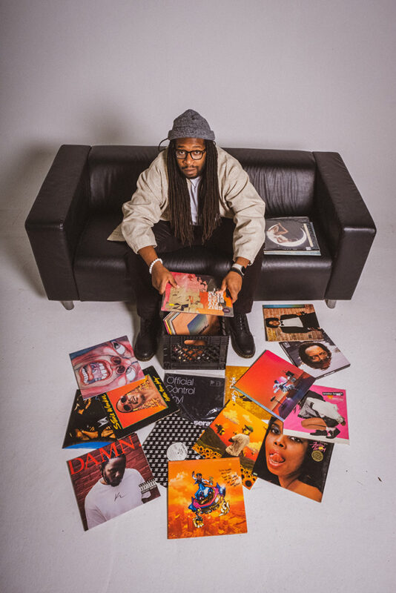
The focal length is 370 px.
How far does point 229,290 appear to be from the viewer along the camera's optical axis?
1.58m

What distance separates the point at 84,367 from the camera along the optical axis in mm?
1718

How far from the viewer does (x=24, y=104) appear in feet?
6.95

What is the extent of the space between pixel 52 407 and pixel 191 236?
983 millimetres

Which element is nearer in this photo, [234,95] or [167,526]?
[167,526]

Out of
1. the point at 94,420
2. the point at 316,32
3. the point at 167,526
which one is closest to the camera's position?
the point at 167,526

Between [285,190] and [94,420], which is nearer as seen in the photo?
[94,420]

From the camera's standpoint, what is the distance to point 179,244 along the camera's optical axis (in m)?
1.81

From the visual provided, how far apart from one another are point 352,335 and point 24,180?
7.29 feet

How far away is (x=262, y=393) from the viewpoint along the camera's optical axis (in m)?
1.63

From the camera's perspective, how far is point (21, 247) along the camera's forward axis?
2324 millimetres

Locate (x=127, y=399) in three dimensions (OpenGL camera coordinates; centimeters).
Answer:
(-30, -44, -161)

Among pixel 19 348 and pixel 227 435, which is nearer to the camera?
pixel 227 435

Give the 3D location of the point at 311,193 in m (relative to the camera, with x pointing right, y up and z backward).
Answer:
(0.63, 0.58, -2.08)

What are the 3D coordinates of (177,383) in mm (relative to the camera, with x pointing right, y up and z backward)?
(-92, -391, -1673)

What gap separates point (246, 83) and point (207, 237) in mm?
946

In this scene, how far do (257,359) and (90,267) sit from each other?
0.91 meters

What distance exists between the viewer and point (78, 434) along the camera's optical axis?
149 centimetres

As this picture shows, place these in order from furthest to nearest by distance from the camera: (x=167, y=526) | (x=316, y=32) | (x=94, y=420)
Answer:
1. (x=316, y=32)
2. (x=94, y=420)
3. (x=167, y=526)

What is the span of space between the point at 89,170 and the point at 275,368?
1.41m

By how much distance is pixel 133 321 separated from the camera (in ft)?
6.38

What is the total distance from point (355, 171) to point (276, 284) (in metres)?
1.09

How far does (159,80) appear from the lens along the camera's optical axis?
6.66ft
